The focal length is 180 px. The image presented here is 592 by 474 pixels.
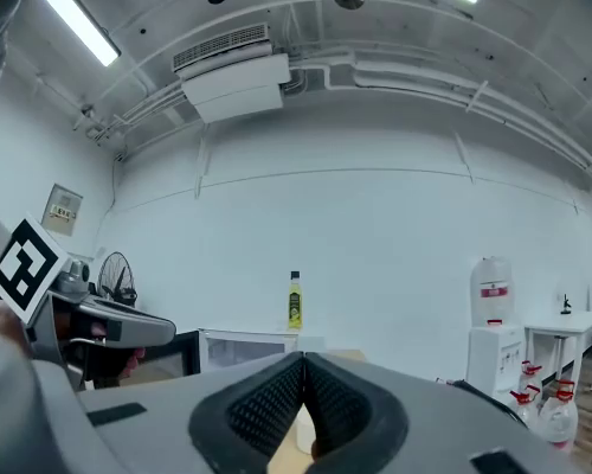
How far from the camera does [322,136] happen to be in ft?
5.197

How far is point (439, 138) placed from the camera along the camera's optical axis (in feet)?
4.655

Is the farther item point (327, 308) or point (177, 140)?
point (177, 140)

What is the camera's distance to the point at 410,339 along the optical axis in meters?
0.937

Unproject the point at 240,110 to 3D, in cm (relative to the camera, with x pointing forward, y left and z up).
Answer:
(155.7, 53.5, 122.6)

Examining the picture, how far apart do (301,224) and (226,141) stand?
4.225 ft

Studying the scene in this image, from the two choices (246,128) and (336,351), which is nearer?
(336,351)

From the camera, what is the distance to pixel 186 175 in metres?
1.697

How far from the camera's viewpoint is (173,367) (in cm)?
38.4

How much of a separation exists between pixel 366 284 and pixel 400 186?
845 millimetres

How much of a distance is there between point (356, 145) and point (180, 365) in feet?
6.102

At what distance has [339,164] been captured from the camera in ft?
4.769

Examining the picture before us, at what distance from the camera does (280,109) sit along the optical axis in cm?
181.7

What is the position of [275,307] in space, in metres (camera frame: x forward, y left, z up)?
(1.156, 0.146, -0.477)

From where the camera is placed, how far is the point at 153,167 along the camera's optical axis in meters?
1.878

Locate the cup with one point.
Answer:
[302,426]

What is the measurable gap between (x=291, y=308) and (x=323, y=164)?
4.144 feet
